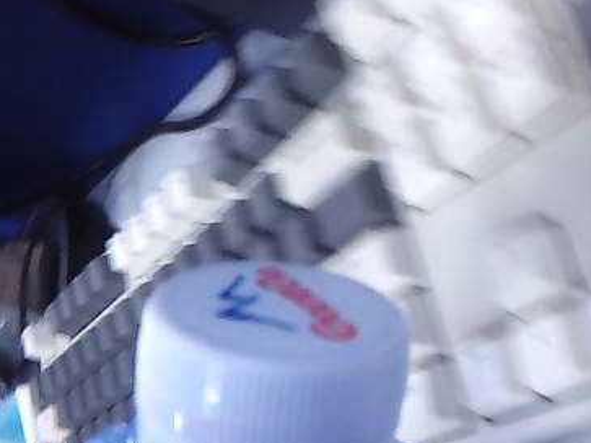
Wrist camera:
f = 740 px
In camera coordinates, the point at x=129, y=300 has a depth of 31.9 cm.
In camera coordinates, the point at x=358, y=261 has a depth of 20.6 cm.
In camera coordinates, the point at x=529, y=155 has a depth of 16.6 cm.
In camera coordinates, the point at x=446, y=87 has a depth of 18.0 cm.
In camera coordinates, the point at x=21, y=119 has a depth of 43.4 cm.
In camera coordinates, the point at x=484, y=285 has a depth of 17.5 cm.
